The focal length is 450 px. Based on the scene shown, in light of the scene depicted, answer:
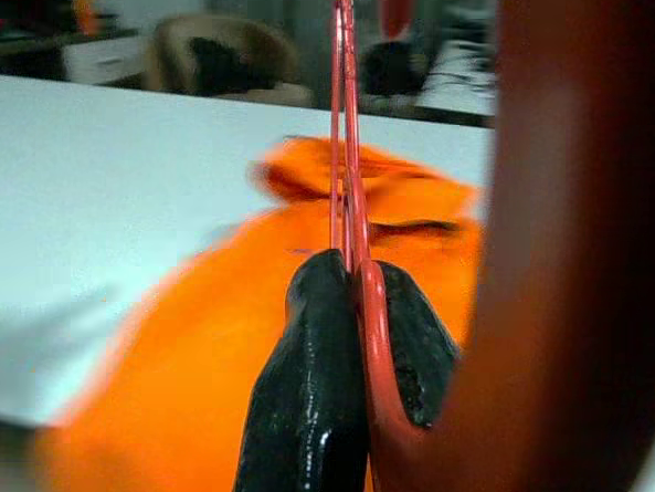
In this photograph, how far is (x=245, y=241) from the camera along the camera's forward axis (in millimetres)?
331

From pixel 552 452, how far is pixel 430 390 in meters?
0.016

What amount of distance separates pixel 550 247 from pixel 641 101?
18 millimetres

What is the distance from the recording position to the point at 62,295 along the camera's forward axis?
0.304 m

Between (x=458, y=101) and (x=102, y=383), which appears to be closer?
(x=102, y=383)

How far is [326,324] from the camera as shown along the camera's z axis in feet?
0.212

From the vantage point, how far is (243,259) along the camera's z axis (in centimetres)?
31.7

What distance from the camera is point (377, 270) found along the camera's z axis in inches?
2.91

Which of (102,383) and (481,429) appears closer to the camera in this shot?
(481,429)

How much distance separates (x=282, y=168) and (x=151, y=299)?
14.5 centimetres

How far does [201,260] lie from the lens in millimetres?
312

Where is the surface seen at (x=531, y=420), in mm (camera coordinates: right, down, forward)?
(26, 22, 57)

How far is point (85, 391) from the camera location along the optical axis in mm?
238

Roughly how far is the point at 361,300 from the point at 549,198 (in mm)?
31

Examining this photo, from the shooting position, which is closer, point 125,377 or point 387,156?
point 125,377

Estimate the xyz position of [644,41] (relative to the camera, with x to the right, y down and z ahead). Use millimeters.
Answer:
(34, -22, 49)

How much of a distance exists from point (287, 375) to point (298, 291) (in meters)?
0.018

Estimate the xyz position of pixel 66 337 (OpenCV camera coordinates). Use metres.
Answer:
(-0.161, 0.057, 0.271)

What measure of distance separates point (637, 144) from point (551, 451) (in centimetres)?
3.8

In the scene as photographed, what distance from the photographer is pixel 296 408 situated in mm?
56

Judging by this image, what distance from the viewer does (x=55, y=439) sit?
207 millimetres

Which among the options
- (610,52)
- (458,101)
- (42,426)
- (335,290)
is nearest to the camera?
(610,52)

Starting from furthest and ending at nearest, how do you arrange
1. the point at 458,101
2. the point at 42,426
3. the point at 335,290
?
1. the point at 458,101
2. the point at 42,426
3. the point at 335,290
